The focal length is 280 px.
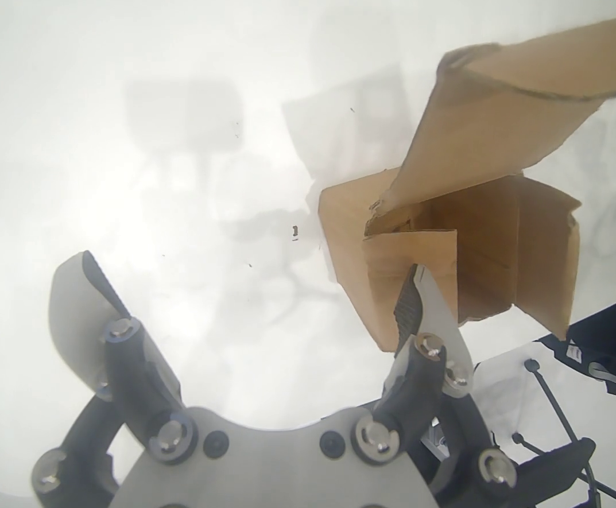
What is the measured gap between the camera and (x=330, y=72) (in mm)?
173

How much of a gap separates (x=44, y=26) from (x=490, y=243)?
0.940ft

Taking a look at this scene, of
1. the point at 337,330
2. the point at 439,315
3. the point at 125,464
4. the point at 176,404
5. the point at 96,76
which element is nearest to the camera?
the point at 176,404

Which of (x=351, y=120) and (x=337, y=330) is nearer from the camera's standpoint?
(x=351, y=120)

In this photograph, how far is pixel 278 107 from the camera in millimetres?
175

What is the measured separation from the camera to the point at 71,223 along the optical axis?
6.95 inches

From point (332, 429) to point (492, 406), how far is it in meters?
1.873

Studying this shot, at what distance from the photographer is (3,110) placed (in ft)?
0.471

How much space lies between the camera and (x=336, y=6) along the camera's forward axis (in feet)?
0.525

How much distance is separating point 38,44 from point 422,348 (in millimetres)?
255

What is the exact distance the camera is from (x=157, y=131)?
167 millimetres

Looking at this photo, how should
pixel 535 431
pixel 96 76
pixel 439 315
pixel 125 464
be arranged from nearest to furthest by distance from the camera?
pixel 439 315 → pixel 96 76 → pixel 125 464 → pixel 535 431

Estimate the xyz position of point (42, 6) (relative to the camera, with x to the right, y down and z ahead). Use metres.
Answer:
(-0.154, -0.146, 0.129)

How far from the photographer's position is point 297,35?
16.2 centimetres

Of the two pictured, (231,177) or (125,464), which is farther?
(125,464)

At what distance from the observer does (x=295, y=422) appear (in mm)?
294

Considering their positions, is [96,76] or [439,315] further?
[96,76]

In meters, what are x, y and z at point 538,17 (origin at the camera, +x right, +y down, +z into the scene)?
(0.158, -0.161, 0.181)

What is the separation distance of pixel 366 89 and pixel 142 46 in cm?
14.1

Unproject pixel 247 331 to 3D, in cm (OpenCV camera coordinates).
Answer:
(-5.3, 6.8, 23.7)

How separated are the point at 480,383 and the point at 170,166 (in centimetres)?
167.6

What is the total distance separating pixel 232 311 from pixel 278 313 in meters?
0.040

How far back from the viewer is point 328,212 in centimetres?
18.1
